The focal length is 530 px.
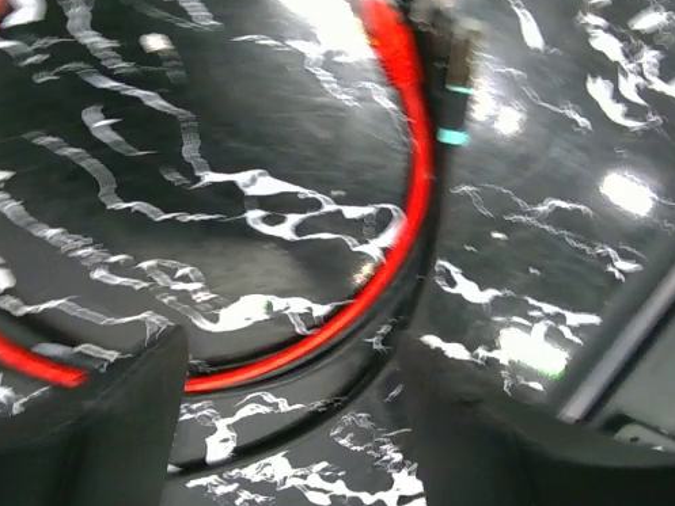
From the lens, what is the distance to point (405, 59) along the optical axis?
0.715ft

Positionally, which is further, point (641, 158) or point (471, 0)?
point (641, 158)

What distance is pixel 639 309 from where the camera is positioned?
299mm

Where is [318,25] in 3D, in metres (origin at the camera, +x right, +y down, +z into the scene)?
(-0.008, -0.091, 0.215)

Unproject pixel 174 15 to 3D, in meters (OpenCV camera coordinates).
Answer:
(-0.063, -0.091, 0.203)

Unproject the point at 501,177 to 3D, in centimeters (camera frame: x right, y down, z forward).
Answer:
(7.6, -3.5, 25.4)

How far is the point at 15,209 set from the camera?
0.699ft

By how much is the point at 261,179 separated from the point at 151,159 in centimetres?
4.7

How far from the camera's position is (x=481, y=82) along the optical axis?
23.7 centimetres

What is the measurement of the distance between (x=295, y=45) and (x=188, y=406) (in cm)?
15.3

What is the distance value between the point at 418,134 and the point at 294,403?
0.483ft

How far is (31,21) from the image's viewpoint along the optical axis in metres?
0.193

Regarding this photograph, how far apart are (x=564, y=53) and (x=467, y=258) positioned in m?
0.099

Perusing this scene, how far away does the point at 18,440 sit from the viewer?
0.220 feet

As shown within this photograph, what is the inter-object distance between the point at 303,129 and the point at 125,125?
73 mm

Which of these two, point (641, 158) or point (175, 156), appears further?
point (641, 158)

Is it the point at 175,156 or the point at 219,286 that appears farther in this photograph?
the point at 219,286

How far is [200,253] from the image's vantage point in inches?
9.29

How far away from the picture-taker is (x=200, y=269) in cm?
23.8

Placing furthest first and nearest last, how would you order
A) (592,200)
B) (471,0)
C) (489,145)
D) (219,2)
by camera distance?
(592,200) → (489,145) → (471,0) → (219,2)

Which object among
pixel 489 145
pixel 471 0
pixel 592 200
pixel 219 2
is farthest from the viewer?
pixel 592 200

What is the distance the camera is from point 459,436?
7.8cm

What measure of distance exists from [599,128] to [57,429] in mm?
258
